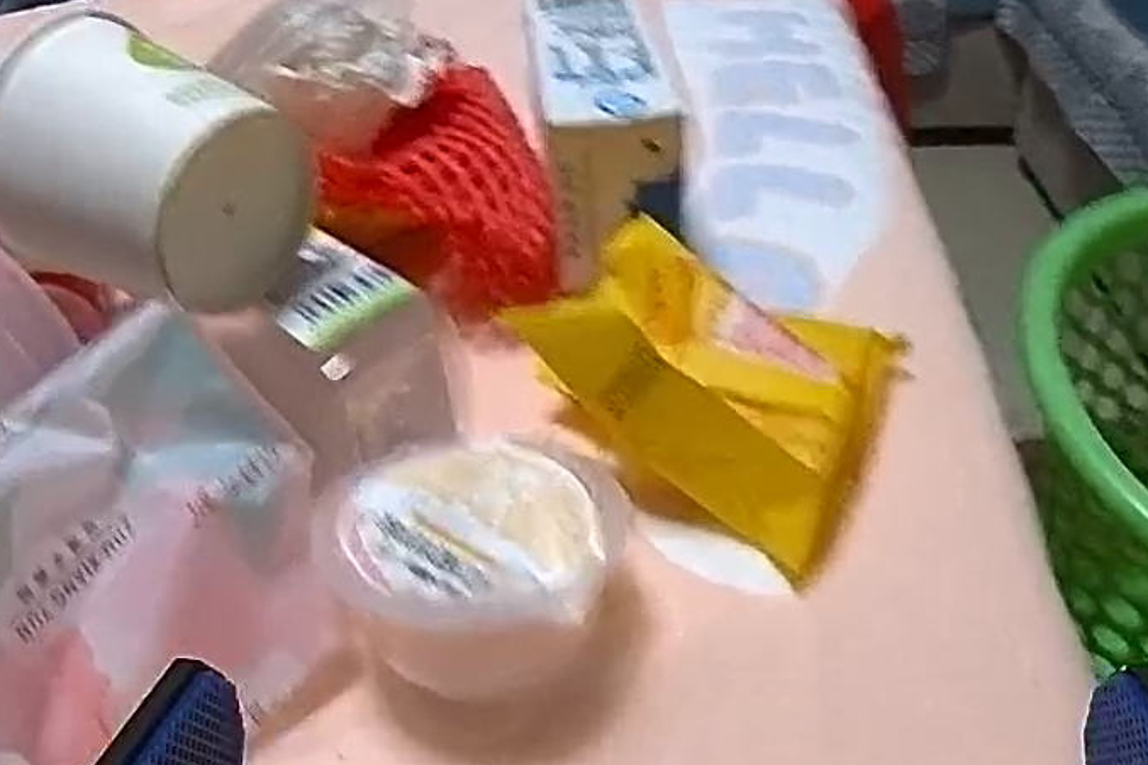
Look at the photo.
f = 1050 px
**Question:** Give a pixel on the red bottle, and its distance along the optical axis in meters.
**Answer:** Red bottle not found

**Question:** What's the grasp width for the sealed cup?
**Answer:** 0.058 metres

**Question:** Point to the milk carton.
**Answer:** (606, 111)

